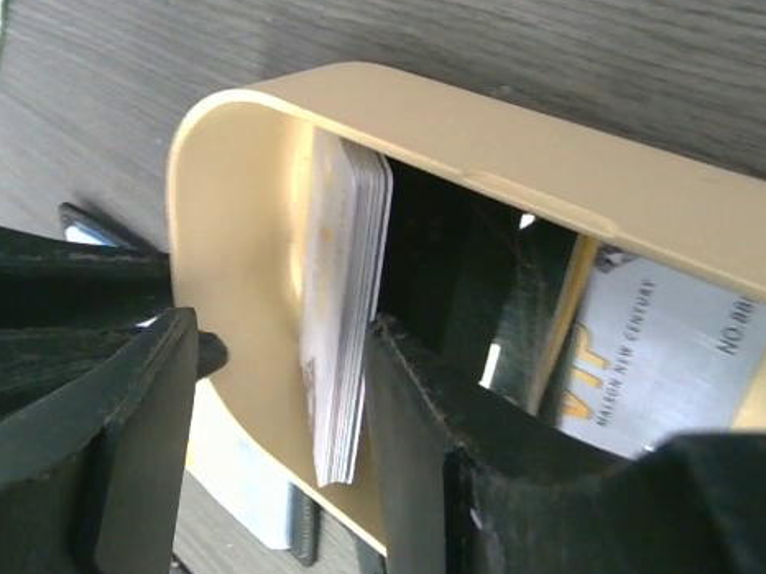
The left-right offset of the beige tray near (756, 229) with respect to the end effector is 6.5 cm right.
